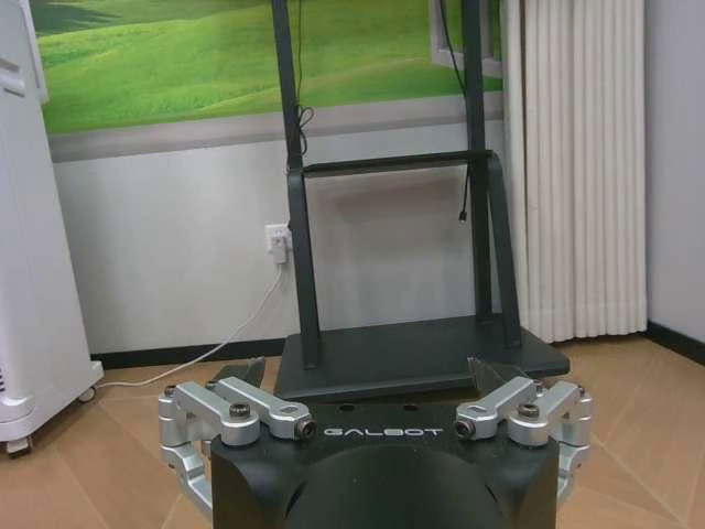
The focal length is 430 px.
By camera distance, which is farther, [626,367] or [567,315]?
[567,315]

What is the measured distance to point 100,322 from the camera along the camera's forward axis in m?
1.415

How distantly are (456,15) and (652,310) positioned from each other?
1.044 m

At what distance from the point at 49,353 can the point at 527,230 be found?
127.8cm

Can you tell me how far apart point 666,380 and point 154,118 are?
156.3cm

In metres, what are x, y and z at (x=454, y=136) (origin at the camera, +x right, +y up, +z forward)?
(0.329, 0.405, 1.323)

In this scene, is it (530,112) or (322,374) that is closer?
(322,374)

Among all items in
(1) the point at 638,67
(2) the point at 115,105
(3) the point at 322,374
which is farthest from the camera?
(2) the point at 115,105

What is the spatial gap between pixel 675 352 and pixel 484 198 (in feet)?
2.209

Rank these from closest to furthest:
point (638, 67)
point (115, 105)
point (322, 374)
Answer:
1. point (322, 374)
2. point (638, 67)
3. point (115, 105)

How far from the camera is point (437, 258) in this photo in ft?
4.546

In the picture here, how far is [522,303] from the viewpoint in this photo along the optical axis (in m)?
1.258

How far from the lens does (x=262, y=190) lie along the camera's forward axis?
4.413 ft

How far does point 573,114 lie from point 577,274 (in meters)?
0.450

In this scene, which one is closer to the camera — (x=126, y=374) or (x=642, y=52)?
(x=642, y=52)

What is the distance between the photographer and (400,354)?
1135 mm

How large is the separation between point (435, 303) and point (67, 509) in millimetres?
1065

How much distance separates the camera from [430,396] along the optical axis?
41.90 inches

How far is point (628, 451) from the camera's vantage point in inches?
31.20

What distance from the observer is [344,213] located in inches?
53.40

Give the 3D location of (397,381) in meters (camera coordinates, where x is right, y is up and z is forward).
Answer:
(0.113, -0.259, 0.981)

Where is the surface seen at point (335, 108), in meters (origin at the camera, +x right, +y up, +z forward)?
(-0.036, 0.483, 1.304)

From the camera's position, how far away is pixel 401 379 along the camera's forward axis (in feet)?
3.251
